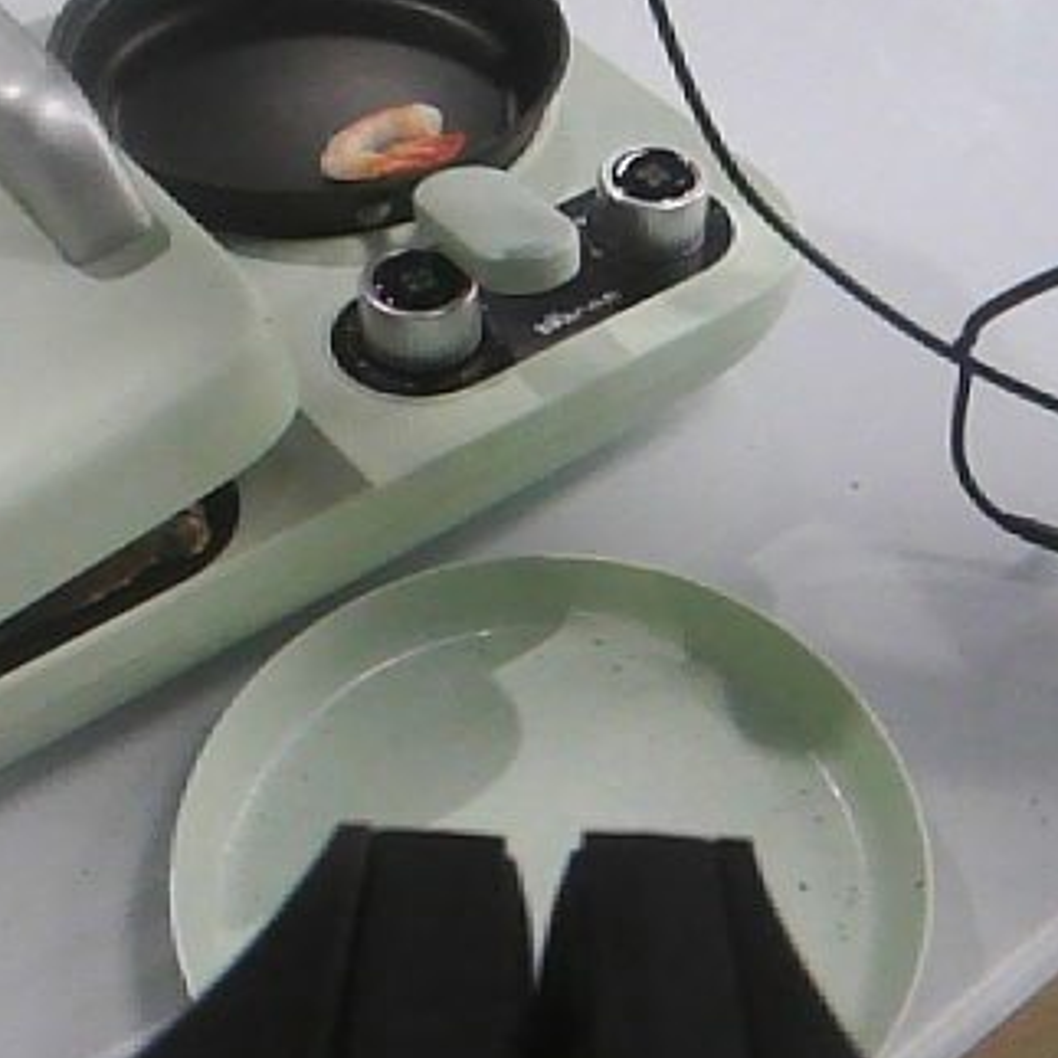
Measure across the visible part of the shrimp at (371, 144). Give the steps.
Physical size: about 4.4 cm
Opposite edges: (322, 153), (455, 131)
Size in pixels = sqrt((455 - 322)^2 + (153 - 131)^2) = 135 px
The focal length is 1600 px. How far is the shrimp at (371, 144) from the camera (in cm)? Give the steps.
Depth = focal length * physical size / size in pixels = 1600 * 4.4 / 135 = 52.1 cm
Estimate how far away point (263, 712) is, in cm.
42.4
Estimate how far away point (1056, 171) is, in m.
0.607
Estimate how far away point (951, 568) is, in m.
0.484
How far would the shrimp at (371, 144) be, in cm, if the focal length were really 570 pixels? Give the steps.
Depth = focal length * physical size / size in pixels = 570 * 4.4 / 135 = 18.6 cm
